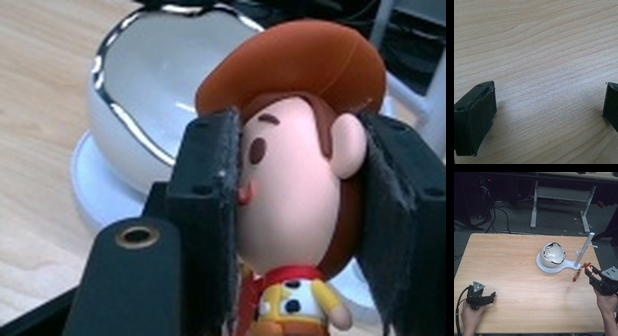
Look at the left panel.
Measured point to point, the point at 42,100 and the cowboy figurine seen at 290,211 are 40.0 cm apart.
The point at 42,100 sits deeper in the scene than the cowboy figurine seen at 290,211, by 35.9 cm.
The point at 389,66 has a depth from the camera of 182.1 cm.
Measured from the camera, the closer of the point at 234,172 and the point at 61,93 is the point at 234,172.
